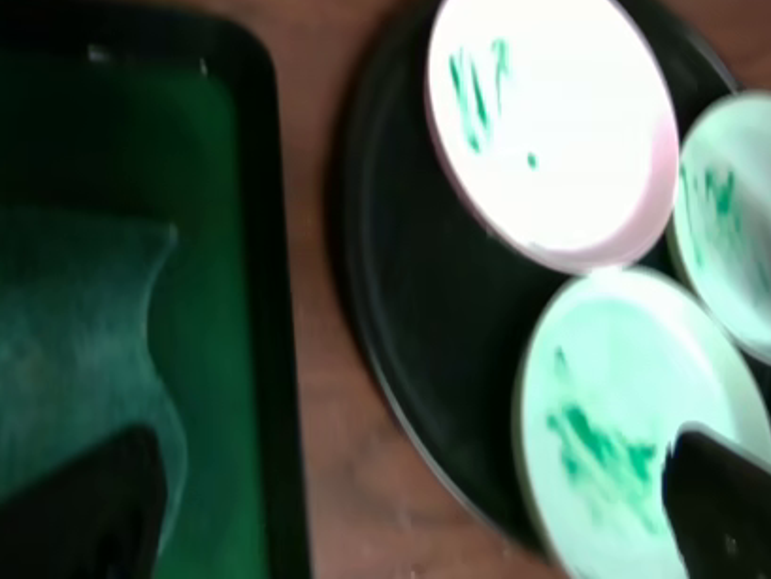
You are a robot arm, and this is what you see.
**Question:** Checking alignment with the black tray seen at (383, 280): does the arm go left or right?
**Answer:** left

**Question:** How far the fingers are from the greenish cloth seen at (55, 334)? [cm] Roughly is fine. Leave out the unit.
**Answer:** 18

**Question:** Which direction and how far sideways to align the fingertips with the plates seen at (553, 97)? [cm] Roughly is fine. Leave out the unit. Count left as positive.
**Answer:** -8

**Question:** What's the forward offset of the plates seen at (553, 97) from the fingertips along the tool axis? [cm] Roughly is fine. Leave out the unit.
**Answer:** 30

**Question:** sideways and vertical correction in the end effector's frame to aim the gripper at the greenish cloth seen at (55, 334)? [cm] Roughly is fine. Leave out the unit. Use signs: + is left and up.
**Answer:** 13, -5

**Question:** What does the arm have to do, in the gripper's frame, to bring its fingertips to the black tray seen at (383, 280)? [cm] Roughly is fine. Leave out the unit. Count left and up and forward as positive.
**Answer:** 1, -7, 18

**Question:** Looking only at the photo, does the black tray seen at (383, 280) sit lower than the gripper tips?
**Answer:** no

